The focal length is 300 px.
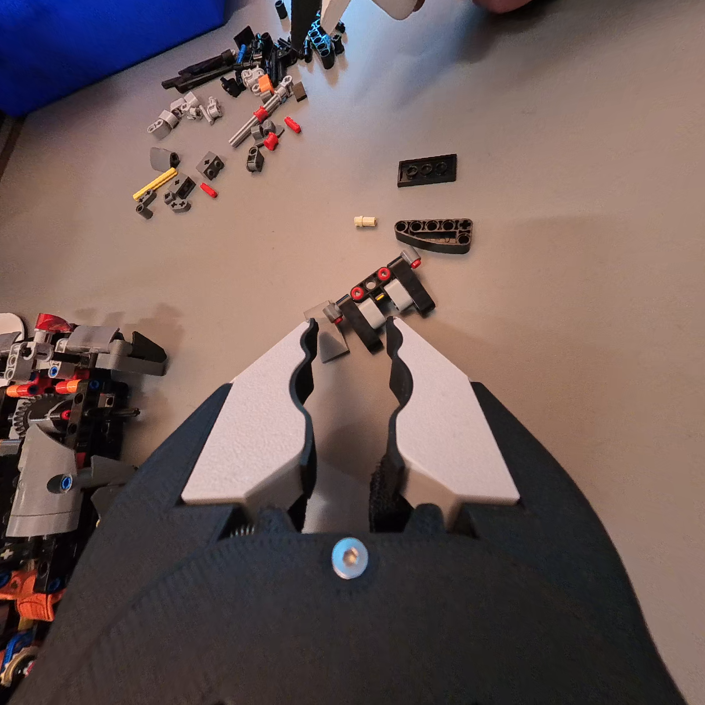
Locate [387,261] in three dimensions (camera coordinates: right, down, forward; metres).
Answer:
(0.019, -0.050, 0.163)

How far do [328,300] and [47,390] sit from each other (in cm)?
18.5

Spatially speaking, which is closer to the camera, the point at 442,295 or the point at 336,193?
the point at 442,295

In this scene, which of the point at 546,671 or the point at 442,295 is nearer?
the point at 546,671

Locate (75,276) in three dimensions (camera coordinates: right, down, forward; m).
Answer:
(-0.215, -0.059, 0.230)

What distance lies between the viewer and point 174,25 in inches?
10.06

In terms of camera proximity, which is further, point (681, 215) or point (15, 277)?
point (15, 277)

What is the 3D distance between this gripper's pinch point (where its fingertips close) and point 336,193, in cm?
9.0

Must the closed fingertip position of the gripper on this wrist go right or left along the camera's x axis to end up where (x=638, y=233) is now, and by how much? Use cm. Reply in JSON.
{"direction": "right", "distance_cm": 12.9}

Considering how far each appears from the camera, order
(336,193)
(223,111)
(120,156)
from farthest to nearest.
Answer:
(120,156), (223,111), (336,193)

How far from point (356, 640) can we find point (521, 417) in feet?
0.376

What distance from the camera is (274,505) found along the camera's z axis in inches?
2.67

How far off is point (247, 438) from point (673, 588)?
154 millimetres

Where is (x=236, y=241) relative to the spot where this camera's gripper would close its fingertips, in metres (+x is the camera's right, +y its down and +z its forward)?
(-0.077, -0.058, 0.044)

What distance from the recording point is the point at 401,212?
0.552 feet

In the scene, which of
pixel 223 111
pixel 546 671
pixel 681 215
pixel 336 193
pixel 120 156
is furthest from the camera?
pixel 120 156

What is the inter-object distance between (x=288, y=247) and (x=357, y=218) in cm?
4.6

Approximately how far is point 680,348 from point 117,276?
0.325m

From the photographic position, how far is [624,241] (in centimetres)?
13.4

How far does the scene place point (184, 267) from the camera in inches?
7.96

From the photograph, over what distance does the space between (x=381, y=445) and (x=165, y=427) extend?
0.422 feet

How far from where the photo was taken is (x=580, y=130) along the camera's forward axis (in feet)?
0.501

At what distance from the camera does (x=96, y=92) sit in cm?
28.9

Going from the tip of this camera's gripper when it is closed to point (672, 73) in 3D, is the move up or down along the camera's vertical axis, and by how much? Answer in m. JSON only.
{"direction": "up", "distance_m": 0.123}

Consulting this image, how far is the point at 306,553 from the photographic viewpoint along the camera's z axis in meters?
0.050

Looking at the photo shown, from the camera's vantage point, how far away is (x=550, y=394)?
0.127m

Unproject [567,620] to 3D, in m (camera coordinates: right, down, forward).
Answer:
(0.031, 0.039, 0.043)
